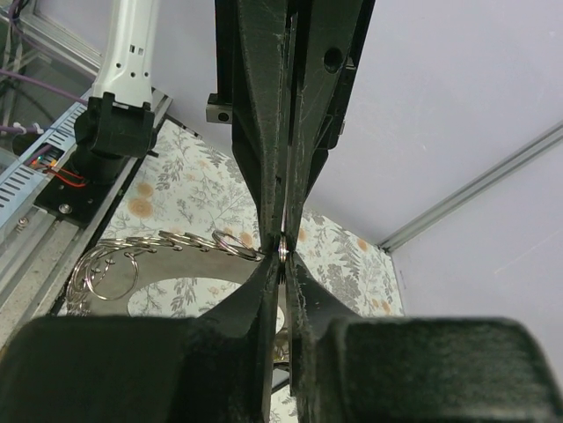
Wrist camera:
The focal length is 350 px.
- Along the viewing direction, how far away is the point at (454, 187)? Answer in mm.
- That's 895 mm.
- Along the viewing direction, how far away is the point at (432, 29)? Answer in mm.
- That's 642 mm.
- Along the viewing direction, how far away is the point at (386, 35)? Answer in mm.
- That's 653 mm.
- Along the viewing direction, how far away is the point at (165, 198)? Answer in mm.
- That's 590 mm.
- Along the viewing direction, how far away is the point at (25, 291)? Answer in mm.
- That's 383 mm.
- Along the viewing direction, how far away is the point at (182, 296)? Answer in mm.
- That's 504 mm.
